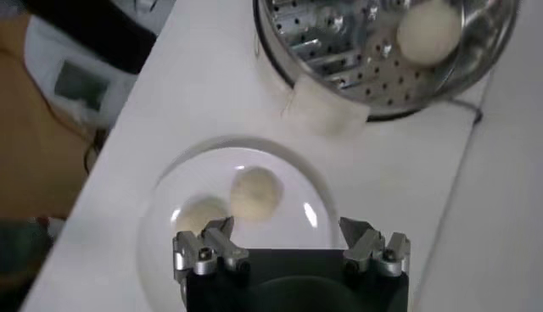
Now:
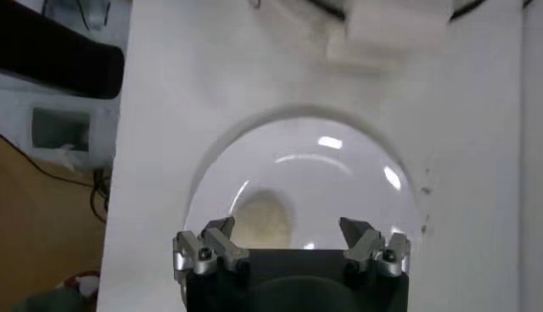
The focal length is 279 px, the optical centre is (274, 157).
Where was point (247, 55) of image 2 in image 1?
[239, 88]
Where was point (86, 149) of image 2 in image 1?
[97, 108]
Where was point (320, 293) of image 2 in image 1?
on the gripper
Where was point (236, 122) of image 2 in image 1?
[213, 136]
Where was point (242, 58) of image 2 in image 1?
[234, 89]
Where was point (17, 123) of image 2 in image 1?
[47, 69]
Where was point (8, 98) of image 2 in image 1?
[47, 46]
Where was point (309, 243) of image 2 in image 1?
hidden
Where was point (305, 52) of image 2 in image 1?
[285, 99]
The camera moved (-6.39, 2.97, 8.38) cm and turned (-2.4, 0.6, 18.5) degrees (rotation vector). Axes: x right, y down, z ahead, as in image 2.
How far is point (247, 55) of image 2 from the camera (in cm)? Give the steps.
Same point in image 1: (239, 88)
Lens distortion: small
Without the rotation = (239, 88) rotated by (2.4, -0.6, -18.5) degrees = (213, 91)
Shift in y = 91 - 55 = 36 px
Pixels from centre = 91 - 157 = -66 px
Depth = (focal length * move down - pixels from centre * move ahead) / shift = (279 * 2.97 - (-66) * 8.38) / 36 = (828.63 - (-553.08)) / 36 = 1381.71 / 36 = 38.4 cm
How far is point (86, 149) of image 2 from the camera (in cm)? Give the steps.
Same point in image 1: (97, 108)
Lens distortion: small
Without the rotation = (97, 108) rotated by (2.4, -0.6, -18.5) degrees = (84, 156)
Shift in y = 156 - 149 = 7 px, too small to triangulate
Depth: about 88.2 cm
